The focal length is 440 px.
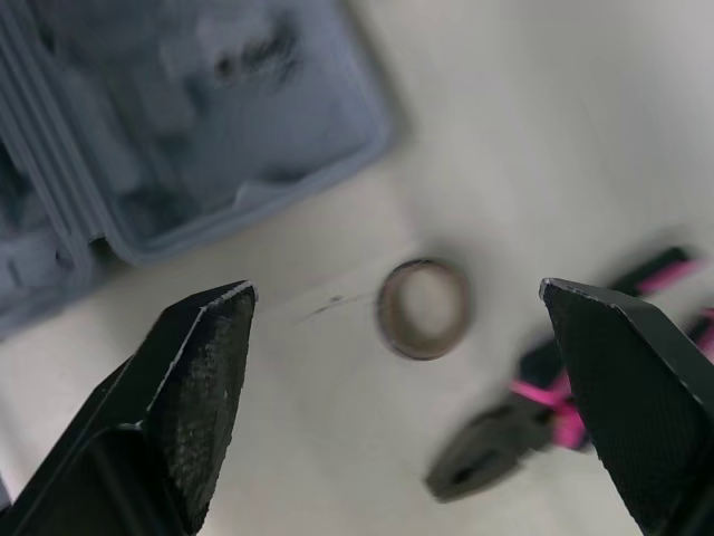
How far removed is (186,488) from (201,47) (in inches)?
7.00

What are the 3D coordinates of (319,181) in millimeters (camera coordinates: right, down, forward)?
(-16, -35, 181)

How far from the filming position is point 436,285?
0.20 m

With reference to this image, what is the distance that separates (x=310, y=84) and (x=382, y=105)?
3.1 cm

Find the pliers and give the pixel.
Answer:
(536,424)

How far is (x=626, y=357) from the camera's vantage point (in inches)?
2.77

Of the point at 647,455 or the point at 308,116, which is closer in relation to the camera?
the point at 647,455

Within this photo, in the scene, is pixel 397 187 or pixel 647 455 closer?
pixel 647 455

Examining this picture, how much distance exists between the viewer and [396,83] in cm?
19.5

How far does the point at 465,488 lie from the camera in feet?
0.63

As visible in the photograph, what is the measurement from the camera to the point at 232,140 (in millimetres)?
182

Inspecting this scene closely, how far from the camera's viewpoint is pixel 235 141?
0.18 m

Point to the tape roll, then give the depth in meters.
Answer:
(424, 309), 0.196 meters

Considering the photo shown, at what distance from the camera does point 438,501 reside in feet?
0.63

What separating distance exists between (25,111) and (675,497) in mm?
231

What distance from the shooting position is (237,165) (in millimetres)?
182

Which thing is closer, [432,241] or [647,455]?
[647,455]

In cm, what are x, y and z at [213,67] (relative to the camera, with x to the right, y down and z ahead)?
(-6.1, -8.3, 18.3)

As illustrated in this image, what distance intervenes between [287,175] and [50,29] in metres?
0.11
